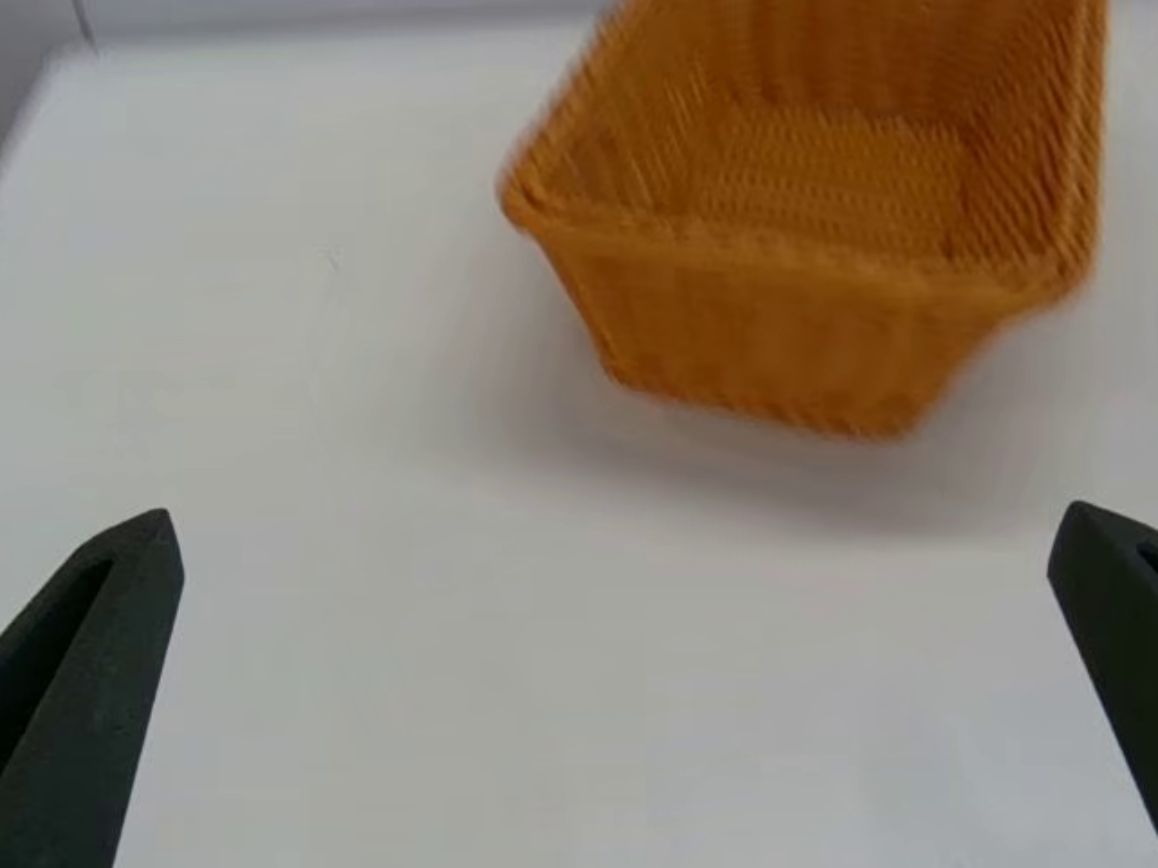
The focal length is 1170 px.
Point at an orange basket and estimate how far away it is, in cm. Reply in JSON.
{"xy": [798, 192], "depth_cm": 54.3}
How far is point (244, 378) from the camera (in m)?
0.47
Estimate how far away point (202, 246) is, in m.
0.53
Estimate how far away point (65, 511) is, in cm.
41.8
